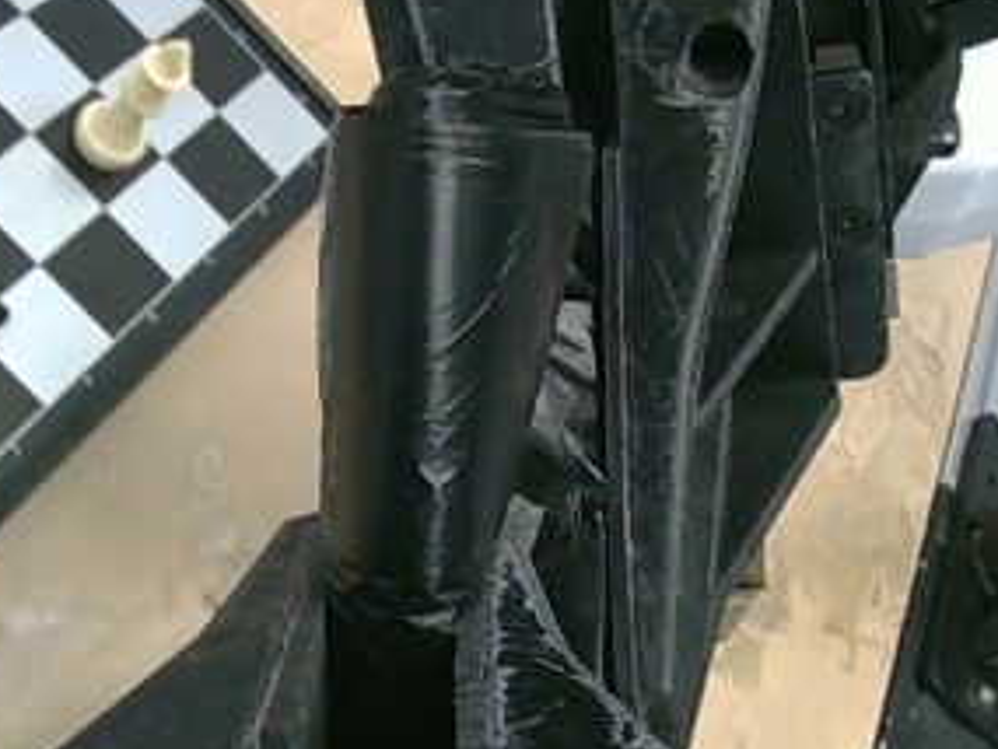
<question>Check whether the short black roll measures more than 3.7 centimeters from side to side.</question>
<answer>No.</answer>
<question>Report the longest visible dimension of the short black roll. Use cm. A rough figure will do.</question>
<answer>4 centimeters.</answer>
